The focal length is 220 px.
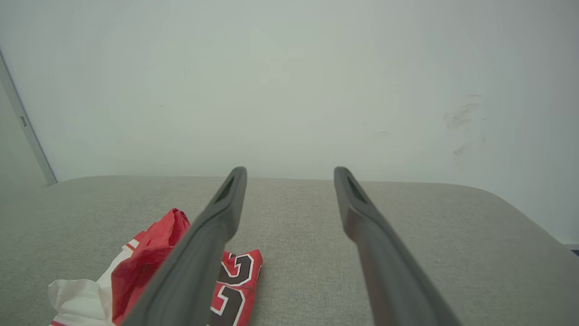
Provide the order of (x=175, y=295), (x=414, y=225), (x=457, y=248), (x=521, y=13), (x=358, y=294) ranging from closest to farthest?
(x=175, y=295) < (x=358, y=294) < (x=457, y=248) < (x=414, y=225) < (x=521, y=13)

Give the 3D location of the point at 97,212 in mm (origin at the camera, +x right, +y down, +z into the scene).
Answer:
(-363, 101, 407)

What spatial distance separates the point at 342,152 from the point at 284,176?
0.634 ft

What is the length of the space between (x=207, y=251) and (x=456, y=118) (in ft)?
2.251

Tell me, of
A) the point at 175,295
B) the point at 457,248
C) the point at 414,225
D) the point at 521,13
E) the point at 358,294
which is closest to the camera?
the point at 175,295

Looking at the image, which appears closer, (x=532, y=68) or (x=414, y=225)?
(x=414, y=225)

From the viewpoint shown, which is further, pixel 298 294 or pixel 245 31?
pixel 245 31

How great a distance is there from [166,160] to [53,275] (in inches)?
20.31

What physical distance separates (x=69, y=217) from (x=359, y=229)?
1.796 ft

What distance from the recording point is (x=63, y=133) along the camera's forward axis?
2.620 ft

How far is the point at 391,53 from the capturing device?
1.756 ft

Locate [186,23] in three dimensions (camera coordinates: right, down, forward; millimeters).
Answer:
(-276, -366, 590)

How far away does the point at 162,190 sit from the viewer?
1.589 ft

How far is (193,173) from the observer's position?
752mm

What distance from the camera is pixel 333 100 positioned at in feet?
1.959

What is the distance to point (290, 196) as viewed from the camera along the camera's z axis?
1.409ft

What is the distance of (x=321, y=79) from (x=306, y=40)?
10.1cm

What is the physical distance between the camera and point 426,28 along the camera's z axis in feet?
1.653

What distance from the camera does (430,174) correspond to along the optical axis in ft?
2.044

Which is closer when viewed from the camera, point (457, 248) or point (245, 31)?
point (457, 248)

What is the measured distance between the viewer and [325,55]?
0.561 metres

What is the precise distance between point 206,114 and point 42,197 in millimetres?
443

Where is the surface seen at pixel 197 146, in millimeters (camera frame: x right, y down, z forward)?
(-293, -43, 713)
